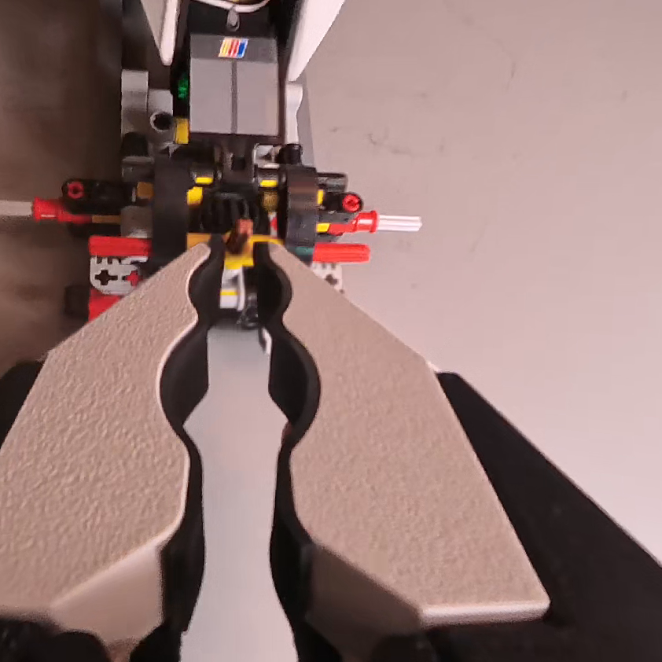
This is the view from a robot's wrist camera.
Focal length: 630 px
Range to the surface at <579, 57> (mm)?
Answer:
282 mm
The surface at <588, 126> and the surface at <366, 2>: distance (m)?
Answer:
0.103 m
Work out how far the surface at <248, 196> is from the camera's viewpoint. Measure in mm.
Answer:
151 mm
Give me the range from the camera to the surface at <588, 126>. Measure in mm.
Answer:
272 mm
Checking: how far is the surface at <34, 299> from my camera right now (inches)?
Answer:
7.1 in
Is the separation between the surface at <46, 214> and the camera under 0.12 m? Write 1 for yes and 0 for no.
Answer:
0
